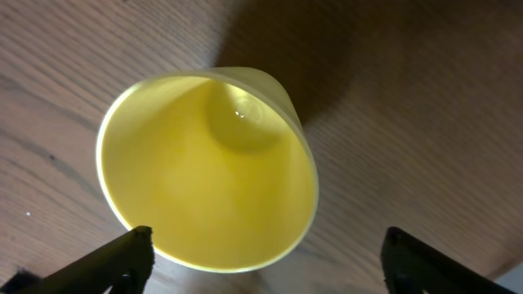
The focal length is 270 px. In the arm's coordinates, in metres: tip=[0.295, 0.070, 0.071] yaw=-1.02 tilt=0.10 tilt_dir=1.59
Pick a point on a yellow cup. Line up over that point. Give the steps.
Yellow cup: pixel (227, 207)
Going straight down, the gripper lands at: (271, 157)
Offset right in the picture ~ -0.018 m
Offset up in the picture ~ -0.006 m
Picture right, in the arm's axes = (cos(yaw), sin(yaw)) = (cos(-1.02), sin(-1.02)) = (0.523, -0.852)
Picture up, in the arm's axes = (-sin(yaw), cos(yaw)) = (0.852, 0.523)
Move = offset right * picture right + offset up * picture up = -0.018 * (0.523, -0.852) + (-0.006) * (0.852, 0.523) = (-0.015, 0.012) m
New position = tip + move = (0.295, 0.070) + (-0.015, 0.012) = (0.280, 0.082) m
Length of the move = sqrt((-0.015)**2 + 0.012**2) = 0.019 m
Lined up already (within 0.02 m)? 0.019 < 0.02, so yes
